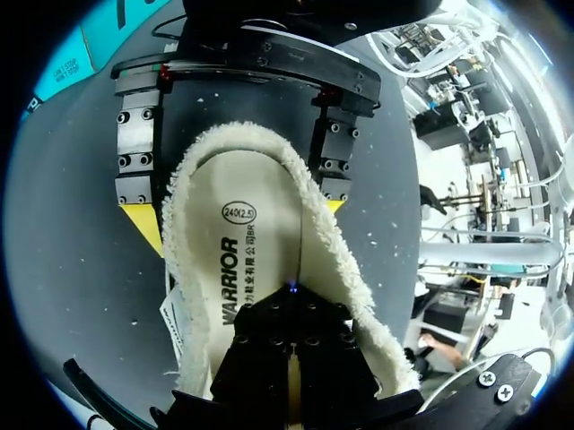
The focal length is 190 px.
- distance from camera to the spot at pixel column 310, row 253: 3.9 inches
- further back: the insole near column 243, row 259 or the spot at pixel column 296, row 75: The insole near column 243, row 259
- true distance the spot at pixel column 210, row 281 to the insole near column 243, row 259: 0.9 inches
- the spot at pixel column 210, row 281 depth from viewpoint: 3.5 inches
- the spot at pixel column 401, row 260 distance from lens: 7.7 inches
